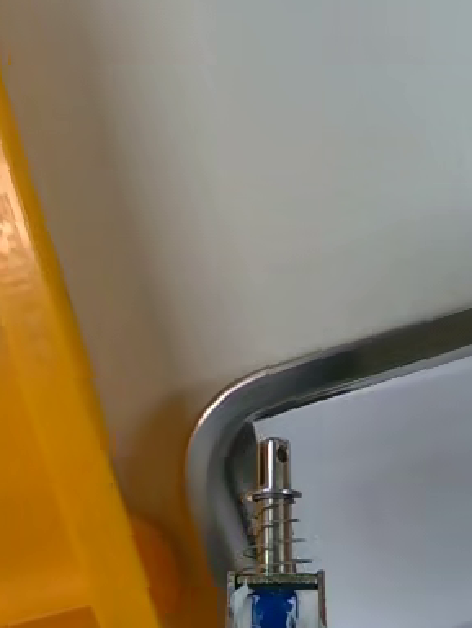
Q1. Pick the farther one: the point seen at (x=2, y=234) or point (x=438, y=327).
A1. point (x=438, y=327)

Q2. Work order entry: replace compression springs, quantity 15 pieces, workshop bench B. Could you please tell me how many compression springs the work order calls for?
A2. 15 pieces.

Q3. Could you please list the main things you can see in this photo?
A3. A yellow-orange object, a curved shiny metal edge, pale grey surfaces, and a metal plunger with a spring are in view.

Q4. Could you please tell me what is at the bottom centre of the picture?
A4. It is a metal pin with a coil spring around it, mounted on a metal frame with a blue part inside.

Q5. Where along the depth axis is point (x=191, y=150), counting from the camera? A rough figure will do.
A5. 23 centimetres

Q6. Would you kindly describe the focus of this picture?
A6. Slightly soft and a little blurry.

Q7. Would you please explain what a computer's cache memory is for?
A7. Cache memory keeps frequently used data close to the processor so it can be reached more quickly.

